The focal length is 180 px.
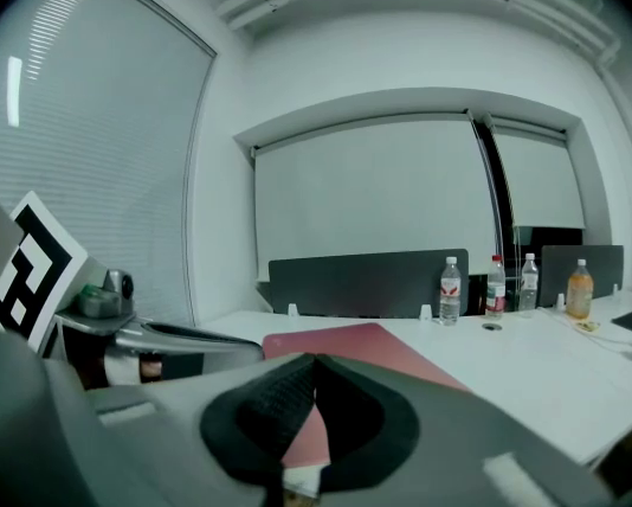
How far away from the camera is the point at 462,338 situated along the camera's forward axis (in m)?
0.39

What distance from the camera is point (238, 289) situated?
930 millimetres

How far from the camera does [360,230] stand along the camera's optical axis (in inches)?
33.34

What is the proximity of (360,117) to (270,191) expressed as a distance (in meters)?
0.66

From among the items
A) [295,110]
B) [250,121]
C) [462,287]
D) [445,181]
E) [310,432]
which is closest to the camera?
[310,432]

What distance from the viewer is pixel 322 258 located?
2.332 feet

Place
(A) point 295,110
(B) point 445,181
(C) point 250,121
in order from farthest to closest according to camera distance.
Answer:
(C) point 250,121 → (A) point 295,110 → (B) point 445,181

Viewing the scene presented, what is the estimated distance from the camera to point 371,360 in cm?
37.3

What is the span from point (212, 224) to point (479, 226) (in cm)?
127.7

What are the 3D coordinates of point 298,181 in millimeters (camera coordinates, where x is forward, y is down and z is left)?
(958, -399, 94)

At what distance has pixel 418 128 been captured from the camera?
0.75 m

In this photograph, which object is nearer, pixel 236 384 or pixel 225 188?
pixel 236 384

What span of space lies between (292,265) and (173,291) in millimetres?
518

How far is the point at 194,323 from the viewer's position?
659mm

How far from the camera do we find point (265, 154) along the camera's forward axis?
3.406ft

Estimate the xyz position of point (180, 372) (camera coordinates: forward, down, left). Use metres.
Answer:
(0.072, 0.065, 0.076)

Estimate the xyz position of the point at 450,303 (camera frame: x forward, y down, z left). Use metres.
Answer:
(0.484, 0.157, -0.437)

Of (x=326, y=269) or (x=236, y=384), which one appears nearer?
(x=236, y=384)

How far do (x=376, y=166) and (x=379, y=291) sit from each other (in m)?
0.61

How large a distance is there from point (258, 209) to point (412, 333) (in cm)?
100.0

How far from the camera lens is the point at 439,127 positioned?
71.4 cm

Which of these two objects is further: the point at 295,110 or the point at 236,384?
the point at 295,110

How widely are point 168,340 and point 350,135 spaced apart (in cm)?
108.1
